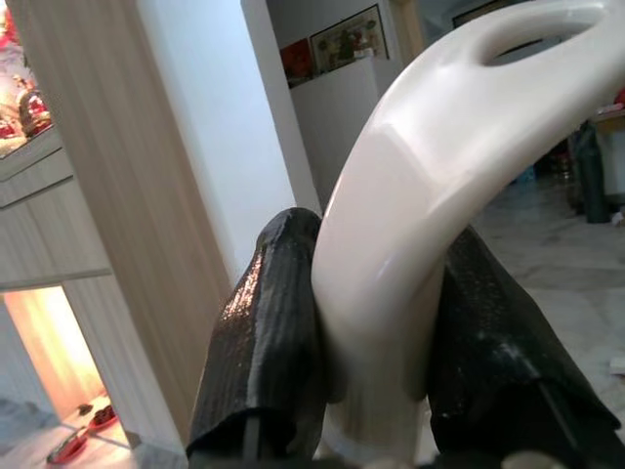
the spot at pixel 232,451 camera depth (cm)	8.0
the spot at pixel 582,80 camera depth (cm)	7.0
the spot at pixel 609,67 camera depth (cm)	6.9
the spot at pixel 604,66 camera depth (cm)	6.9
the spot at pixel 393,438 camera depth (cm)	7.3
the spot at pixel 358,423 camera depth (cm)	7.3
